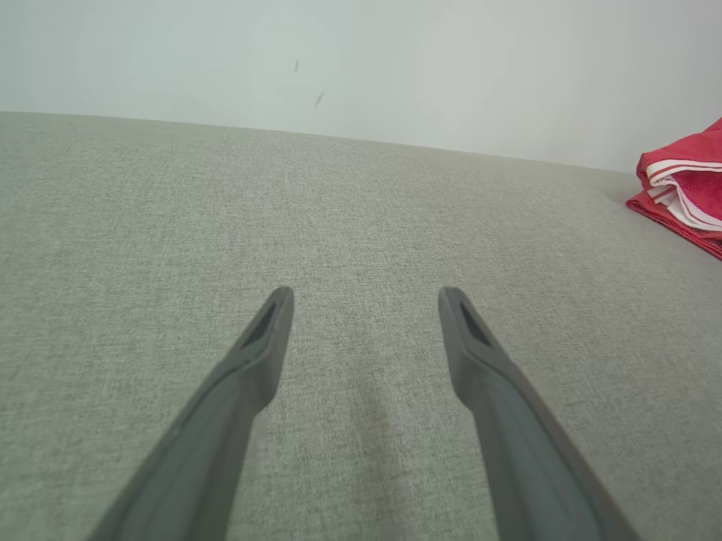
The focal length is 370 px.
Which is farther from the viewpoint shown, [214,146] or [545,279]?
[214,146]

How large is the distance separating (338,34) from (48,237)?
0.39 m

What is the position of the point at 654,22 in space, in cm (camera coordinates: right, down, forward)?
(43.8, -37.2, 51.8)

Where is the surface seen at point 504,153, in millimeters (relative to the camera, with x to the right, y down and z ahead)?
(235, -192, 591)

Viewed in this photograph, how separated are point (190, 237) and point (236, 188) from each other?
0.190ft

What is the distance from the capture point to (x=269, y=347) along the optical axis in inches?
3.21

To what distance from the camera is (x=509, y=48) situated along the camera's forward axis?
0.49 meters

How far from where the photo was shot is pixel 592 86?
1.825 ft

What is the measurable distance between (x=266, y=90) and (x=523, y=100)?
375mm

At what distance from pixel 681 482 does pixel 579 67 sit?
1.936ft

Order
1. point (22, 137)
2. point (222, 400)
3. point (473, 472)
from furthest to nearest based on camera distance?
point (22, 137), point (473, 472), point (222, 400)

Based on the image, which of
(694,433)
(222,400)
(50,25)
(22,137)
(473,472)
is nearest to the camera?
(222,400)

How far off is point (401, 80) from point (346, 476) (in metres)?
0.49

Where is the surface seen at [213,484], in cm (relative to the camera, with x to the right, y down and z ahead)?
(-2.5, 3.6, 5.9)

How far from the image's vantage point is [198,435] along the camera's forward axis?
0.199 ft

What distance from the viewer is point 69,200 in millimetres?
193

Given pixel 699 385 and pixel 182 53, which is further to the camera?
pixel 182 53

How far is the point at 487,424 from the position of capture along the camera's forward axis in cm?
6.8

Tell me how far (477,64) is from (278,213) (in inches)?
16.82

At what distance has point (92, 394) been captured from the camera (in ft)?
0.39

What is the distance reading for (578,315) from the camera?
0.653ft

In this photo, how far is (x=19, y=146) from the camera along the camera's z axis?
234 mm
